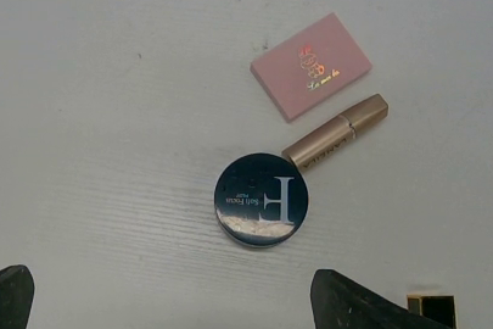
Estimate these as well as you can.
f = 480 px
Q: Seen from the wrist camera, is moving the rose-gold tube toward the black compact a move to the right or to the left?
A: Left
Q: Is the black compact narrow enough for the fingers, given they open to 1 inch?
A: Nope
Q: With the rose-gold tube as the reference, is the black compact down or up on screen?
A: Down
